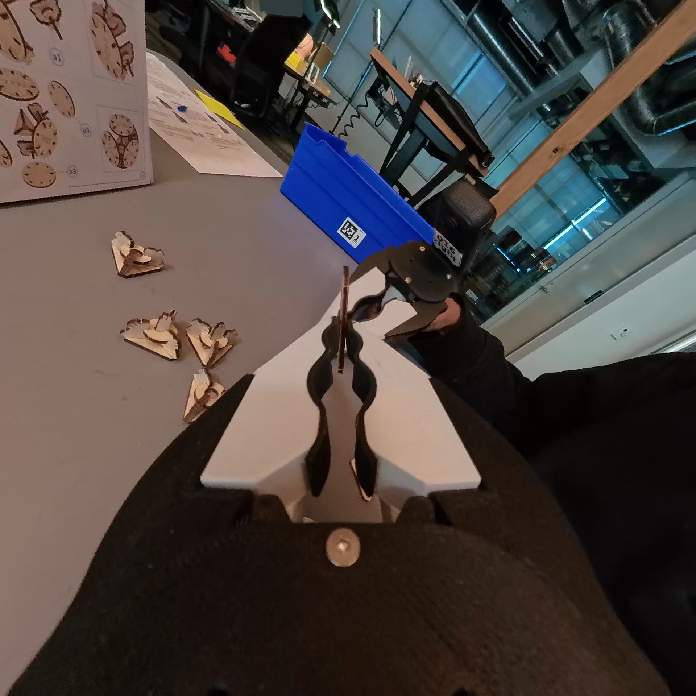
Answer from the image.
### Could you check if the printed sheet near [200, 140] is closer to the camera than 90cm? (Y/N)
Y

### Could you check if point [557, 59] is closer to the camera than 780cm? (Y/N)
Y

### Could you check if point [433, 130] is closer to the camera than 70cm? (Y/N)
N

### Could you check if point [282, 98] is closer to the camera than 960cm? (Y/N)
Y

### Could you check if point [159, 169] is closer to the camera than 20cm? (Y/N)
N

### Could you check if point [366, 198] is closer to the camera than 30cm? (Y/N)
N

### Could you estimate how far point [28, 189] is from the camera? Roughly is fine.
18cm

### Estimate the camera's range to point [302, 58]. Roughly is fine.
319cm

